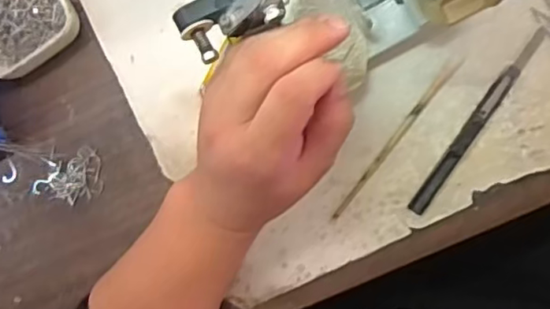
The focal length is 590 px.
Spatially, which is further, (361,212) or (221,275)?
(361,212)

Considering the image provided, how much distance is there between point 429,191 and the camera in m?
0.428

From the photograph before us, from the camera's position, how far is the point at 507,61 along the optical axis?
42.6 cm

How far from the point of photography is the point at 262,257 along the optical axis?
1.449 feet

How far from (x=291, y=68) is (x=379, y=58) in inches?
5.64

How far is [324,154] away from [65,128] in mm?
232

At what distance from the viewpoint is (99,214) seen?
45.9cm

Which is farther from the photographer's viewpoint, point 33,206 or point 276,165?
point 33,206

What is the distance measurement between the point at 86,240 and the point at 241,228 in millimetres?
159

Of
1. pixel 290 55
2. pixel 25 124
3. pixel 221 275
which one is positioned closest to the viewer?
pixel 290 55

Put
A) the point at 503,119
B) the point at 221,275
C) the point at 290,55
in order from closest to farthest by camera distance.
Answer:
the point at 290,55
the point at 221,275
the point at 503,119

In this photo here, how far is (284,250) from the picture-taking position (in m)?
0.439

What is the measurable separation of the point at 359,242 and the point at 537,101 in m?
0.165

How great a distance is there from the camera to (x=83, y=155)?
0.458 m

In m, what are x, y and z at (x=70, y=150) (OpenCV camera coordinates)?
(-0.160, -0.003, 0.461)

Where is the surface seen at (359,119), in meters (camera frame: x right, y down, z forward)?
(0.063, -0.026, 0.437)

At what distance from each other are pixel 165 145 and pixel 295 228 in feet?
0.387

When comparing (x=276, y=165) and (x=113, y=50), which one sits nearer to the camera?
(x=276, y=165)

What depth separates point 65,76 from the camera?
1.520ft

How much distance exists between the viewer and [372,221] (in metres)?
0.433

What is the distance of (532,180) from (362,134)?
12.4 centimetres

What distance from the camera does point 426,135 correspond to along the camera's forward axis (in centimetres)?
43.3

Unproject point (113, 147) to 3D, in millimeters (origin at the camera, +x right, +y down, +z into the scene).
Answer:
(-126, -6, 461)
